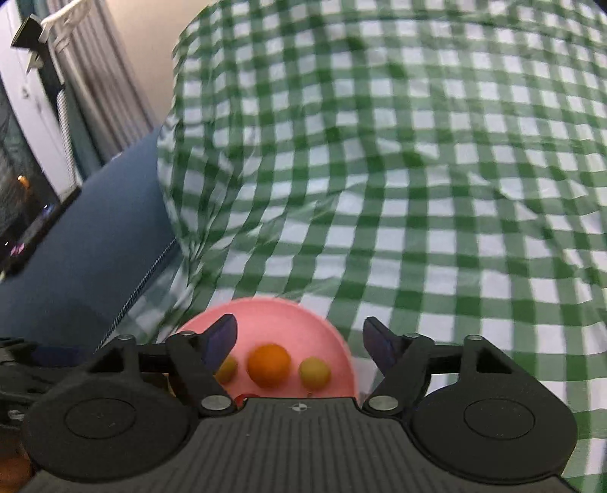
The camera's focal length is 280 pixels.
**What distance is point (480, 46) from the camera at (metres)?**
0.301 meters

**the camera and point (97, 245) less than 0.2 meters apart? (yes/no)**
no

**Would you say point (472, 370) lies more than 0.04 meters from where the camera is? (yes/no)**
yes

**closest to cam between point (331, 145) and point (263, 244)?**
point (263, 244)

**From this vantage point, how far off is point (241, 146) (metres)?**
0.461 meters

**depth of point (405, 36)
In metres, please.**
0.339 meters

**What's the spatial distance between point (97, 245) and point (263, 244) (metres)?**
0.211 meters

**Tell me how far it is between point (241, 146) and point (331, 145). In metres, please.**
0.157 meters

